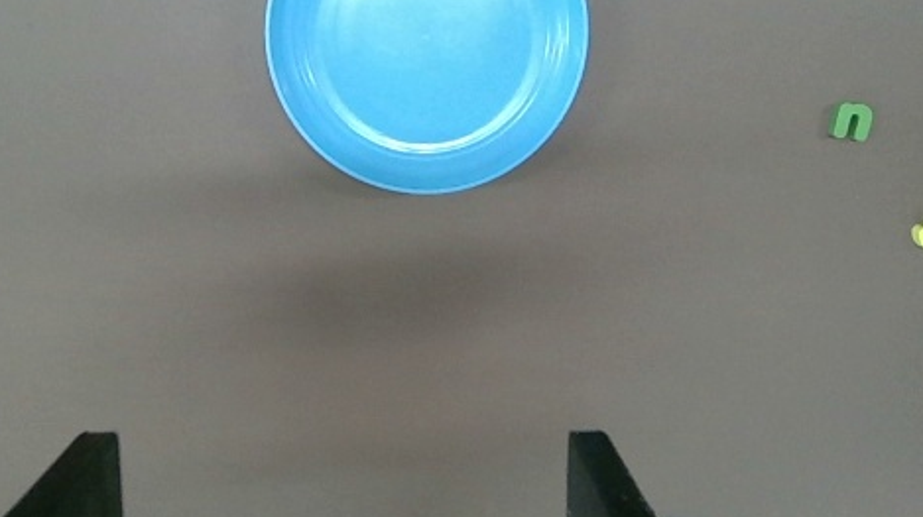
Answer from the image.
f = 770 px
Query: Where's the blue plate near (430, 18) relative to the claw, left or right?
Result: right
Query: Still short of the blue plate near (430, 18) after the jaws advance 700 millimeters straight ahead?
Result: no
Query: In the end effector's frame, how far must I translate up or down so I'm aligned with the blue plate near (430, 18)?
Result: 123 millimeters up
